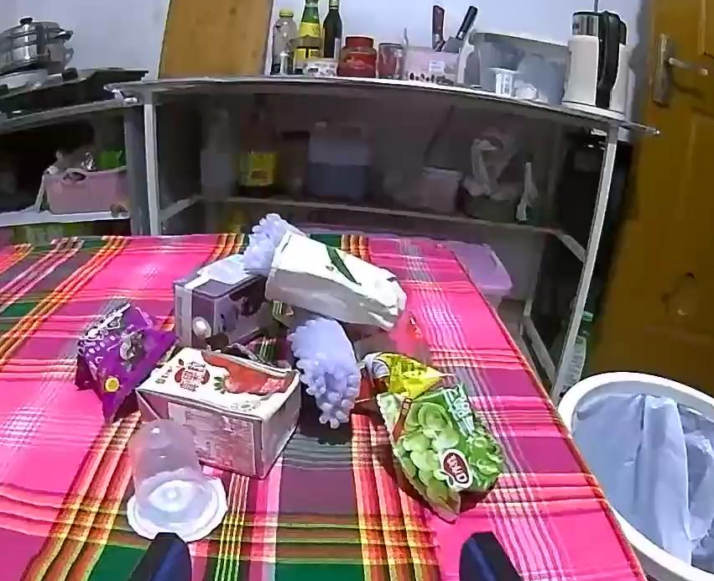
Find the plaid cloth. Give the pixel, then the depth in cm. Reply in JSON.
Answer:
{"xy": [0, 473], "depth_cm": 21.3}

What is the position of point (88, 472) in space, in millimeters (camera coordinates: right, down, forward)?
(-137, 87, 224)

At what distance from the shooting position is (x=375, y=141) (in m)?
1.440

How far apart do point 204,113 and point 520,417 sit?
1.298 metres

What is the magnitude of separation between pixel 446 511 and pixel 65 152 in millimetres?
1311

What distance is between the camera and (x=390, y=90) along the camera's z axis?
102.6 cm

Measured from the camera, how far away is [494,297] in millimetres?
1080

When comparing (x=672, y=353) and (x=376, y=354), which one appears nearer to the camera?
(x=376, y=354)

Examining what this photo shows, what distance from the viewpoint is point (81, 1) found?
4.373ft

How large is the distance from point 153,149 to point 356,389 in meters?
1.013

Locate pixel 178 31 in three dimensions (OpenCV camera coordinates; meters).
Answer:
(-0.496, -0.789, 1.321)

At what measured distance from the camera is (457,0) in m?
1.312

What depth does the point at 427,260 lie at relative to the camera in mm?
570

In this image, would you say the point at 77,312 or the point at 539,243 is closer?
the point at 77,312

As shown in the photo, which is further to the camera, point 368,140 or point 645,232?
point 368,140

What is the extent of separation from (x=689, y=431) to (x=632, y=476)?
71mm

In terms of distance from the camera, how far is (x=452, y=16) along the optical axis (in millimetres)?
1329

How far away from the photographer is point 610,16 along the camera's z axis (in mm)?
858
